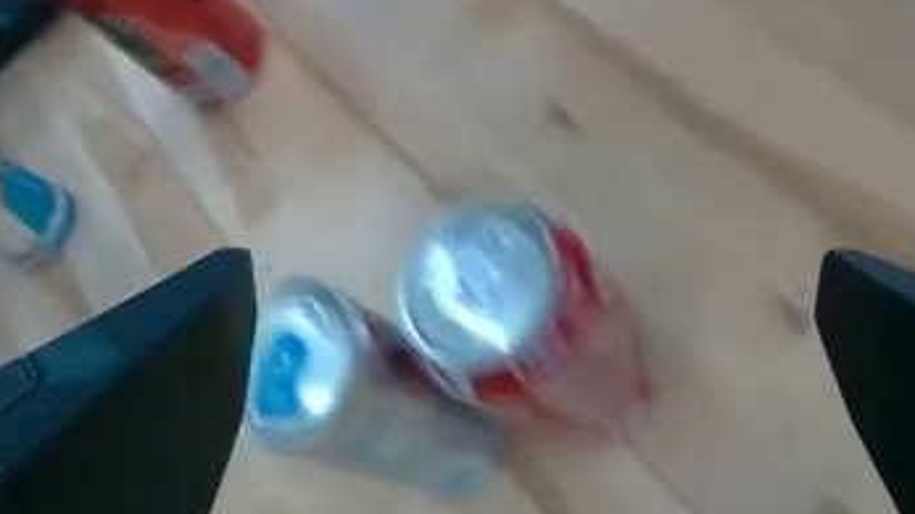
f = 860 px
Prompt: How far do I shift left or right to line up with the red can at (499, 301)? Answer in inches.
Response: Left by 0.2 inches.

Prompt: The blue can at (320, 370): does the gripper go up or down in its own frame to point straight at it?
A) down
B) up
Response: A) down

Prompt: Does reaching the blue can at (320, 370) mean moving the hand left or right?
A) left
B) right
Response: A) left

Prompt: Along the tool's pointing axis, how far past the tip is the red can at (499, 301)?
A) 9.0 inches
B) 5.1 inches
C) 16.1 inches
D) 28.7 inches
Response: B) 5.1 inches

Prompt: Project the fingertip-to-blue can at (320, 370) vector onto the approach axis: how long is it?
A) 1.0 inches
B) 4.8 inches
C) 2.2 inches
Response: B) 4.8 inches

